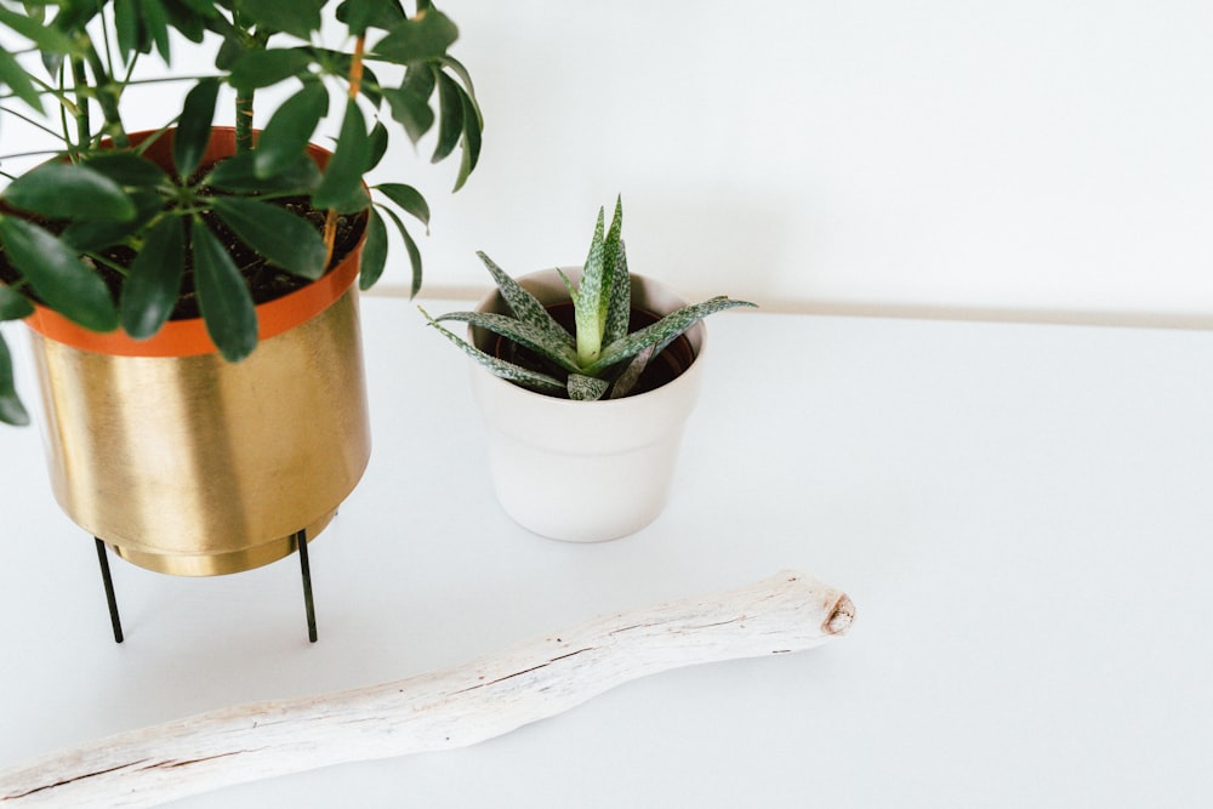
Prompt: If I'm looking through this camera, how far away is the white ceramic pot at column 584, row 437? A rough figure will do. Use a full sentence.
Response: The distance from the camera to the white ceramic pot at column 584, row 437 is 941 millimetres.

Prompt: In this picture, how far from the camera is the aloe-like rosette at column 593, row 325? A rough figure will do. Use a full sentence.
Response: The photo places the aloe-like rosette at column 593, row 325 at a depth of 961 millimetres.

Prompt: Is the camera closer to the potted plant at column 585, row 389 than to the orange rim of planter at column 195, row 328? Reply YES or NO.
Response: NO.

Prompt: how far away is the plant pot at column 209, row 426 from the camera in this shot
A rough figure will do. Use a full sentence.
Response: The camera depth at the plant pot at column 209, row 426 is 842 millimetres.

